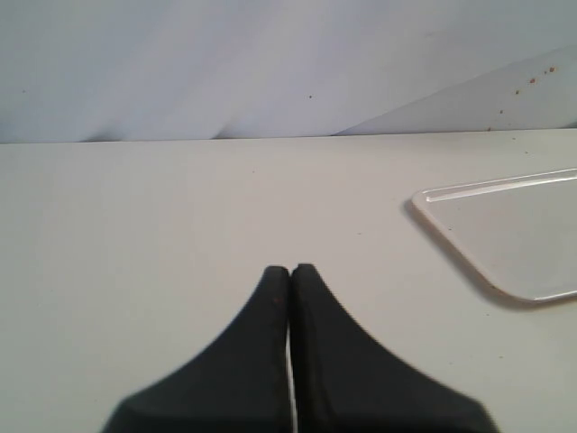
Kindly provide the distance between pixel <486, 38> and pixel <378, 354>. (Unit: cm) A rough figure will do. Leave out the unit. 66
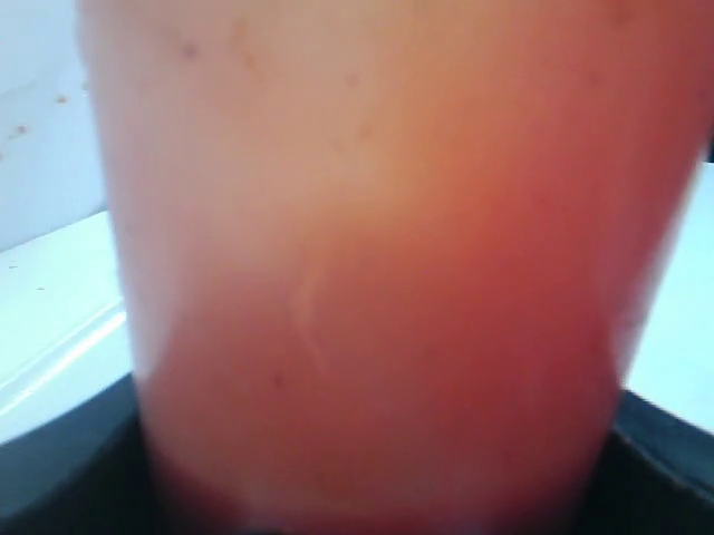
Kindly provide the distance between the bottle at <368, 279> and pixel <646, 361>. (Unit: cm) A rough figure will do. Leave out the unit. 33
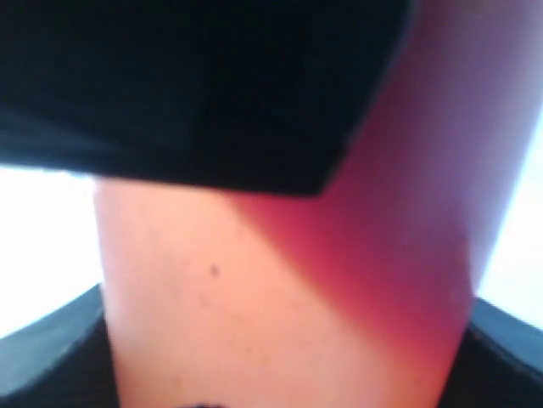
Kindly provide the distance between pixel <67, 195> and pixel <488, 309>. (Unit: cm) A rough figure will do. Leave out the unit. 56
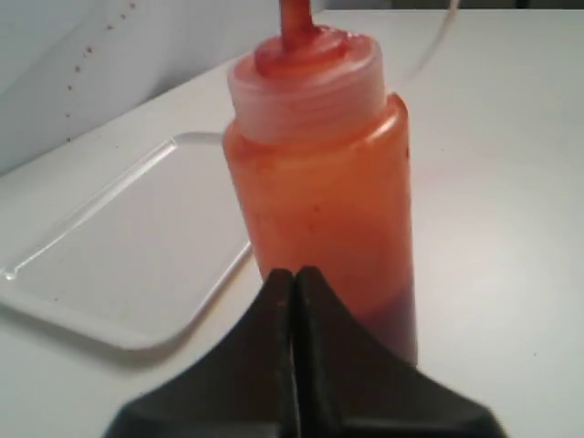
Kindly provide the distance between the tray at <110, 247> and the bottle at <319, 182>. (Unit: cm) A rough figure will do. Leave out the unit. 28
